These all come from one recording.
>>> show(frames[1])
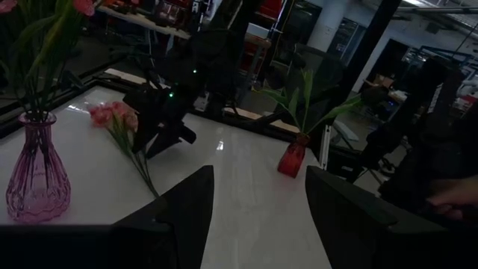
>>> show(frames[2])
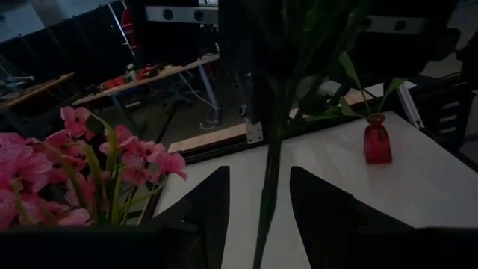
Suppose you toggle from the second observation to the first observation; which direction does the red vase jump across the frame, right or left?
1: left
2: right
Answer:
1
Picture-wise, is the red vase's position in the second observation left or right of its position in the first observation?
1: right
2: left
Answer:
1
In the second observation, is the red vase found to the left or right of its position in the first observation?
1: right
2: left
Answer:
1
